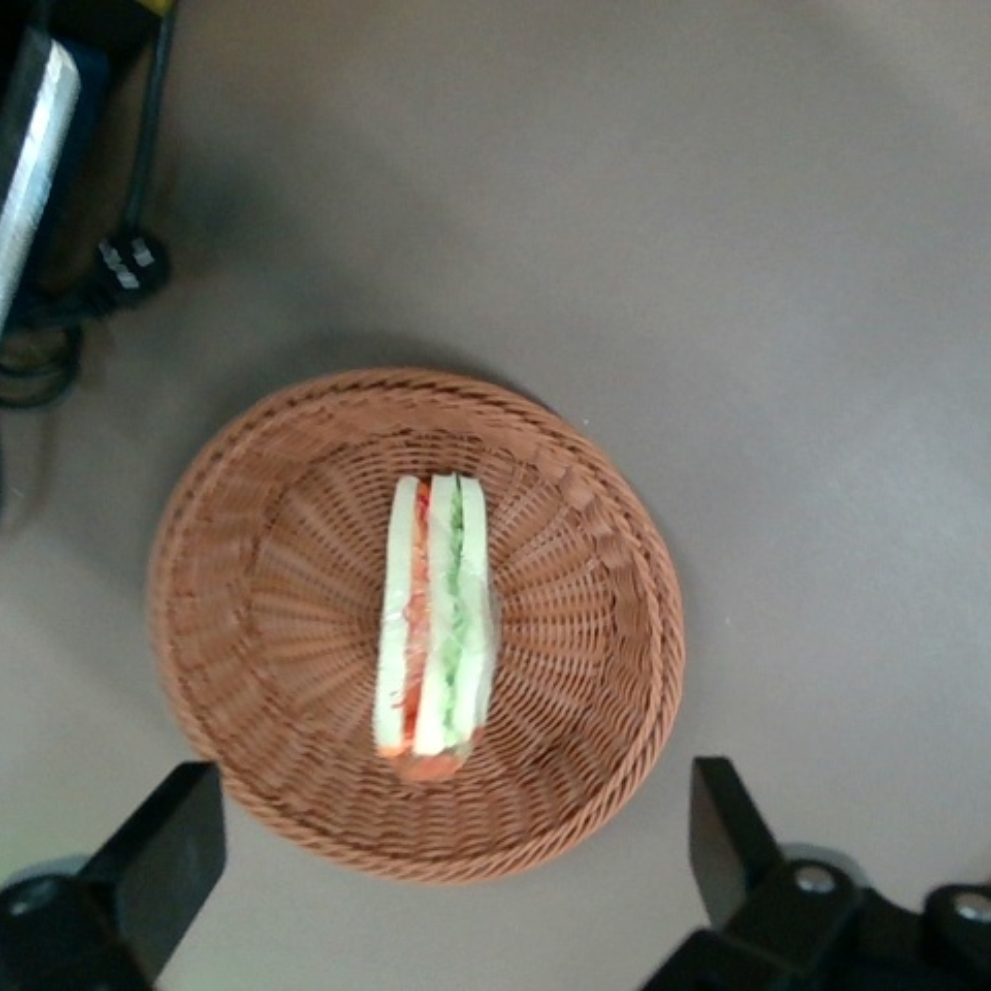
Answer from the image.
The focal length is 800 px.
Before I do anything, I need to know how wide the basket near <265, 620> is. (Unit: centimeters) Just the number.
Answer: 28.8
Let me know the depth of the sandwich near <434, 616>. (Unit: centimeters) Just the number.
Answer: 38.5
